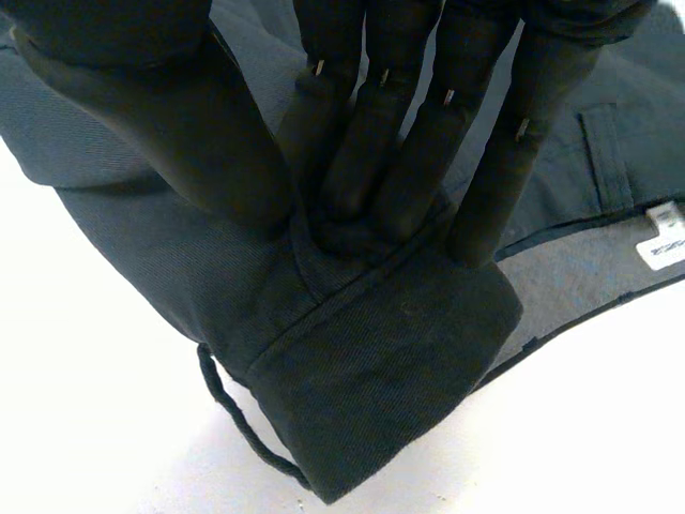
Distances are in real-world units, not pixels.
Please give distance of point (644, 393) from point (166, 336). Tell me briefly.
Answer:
Roughly 227 mm in a straight line.
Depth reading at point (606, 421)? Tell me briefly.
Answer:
Estimated at 192 mm.
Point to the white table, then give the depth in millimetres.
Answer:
(95, 407), 182 mm
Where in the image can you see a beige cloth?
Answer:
I don't see the beige cloth anywhere in the frame.
